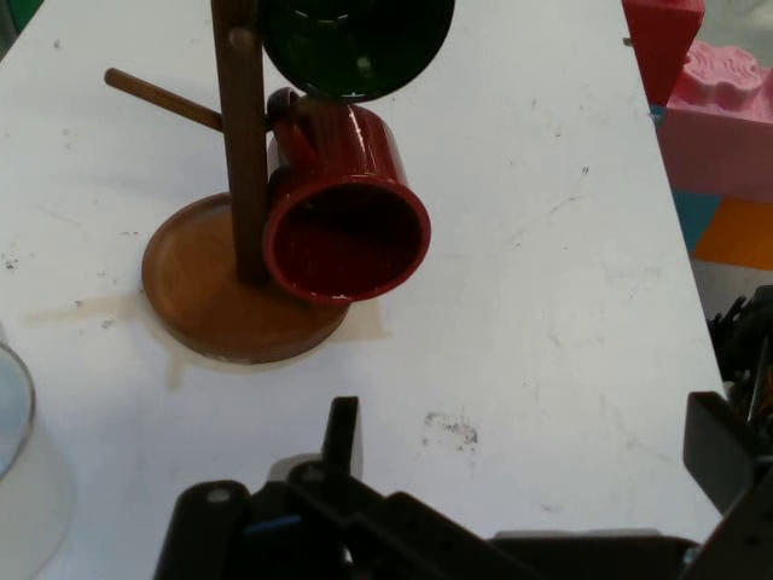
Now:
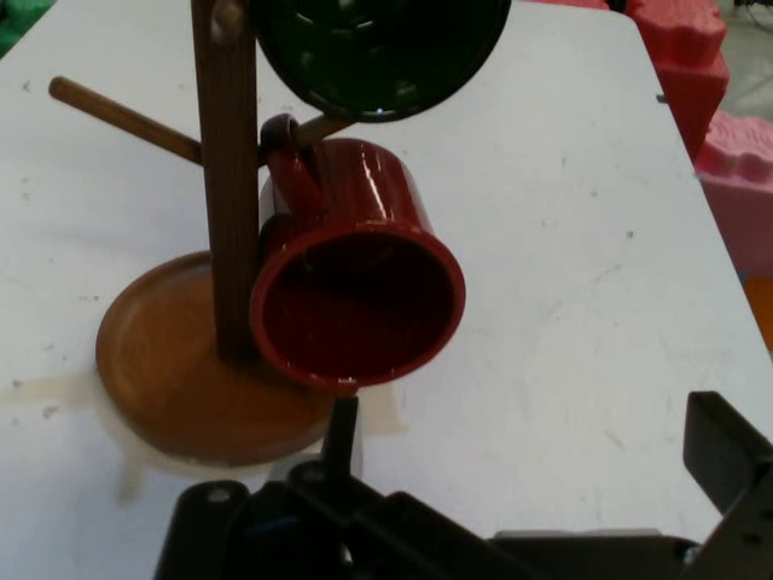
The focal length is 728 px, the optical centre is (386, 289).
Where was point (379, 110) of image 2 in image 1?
[353, 94]
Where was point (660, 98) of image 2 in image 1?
[625, 41]
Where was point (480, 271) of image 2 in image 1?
[454, 205]
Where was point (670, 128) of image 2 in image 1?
[632, 70]
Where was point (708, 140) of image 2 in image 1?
[686, 71]
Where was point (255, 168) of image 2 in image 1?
[263, 134]
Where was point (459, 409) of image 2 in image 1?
[432, 319]
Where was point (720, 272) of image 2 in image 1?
[659, 203]
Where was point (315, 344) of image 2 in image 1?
[315, 270]
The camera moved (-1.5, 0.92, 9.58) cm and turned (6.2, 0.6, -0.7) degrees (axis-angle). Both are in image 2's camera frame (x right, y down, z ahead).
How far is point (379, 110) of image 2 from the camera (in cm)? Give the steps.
In image 1: (353, 94)
Lens distortion: small
With the camera's turn undone = (353, 94) rotated by (-6.2, -0.6, 0.7) degrees = (348, 176)
Parallax in y = 176 − 110 = 66 px
Pixels from centre = 176 − 289 = -113 px
Depth = (focal length × move down − pixels from centre × move ahead) ÷ parallax = (728 × 0.92 − (-113) × 9.58) ÷ 66 = (669.76 − (-1082.54)) ÷ 66 = 1752.3 ÷ 66 = 26.6 cm
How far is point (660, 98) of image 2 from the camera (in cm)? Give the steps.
In image 1: (625, 41)
Lens distortion: small
With the camera's turn undone = (625, 41) rotated by (-6.2, -0.6, 0.7) degrees = (612, 130)
Parallax in x = 612 − 660 = -48 px
Pixels from centre = 612 − 386 = 226 px
Depth = (focal length × move right − pixels from centre × move ahead) ÷ parallax = (728 × (-1.5) − 226 × 9.58) ÷ (-48) = (-1092 − 2165.08) ÷ (-48) = -3257.08 ÷ (-48) = 67.9 cm
